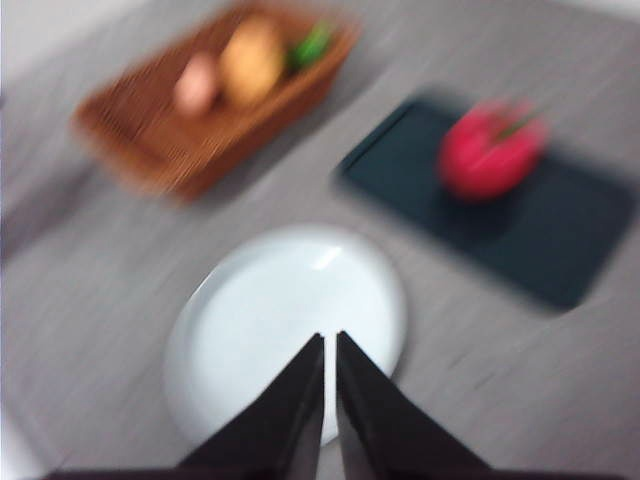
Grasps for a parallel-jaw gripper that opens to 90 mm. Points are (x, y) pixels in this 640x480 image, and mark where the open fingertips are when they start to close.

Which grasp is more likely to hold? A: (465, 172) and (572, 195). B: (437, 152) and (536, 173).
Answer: B

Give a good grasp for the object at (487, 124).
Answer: [[438, 150], [539, 165]]

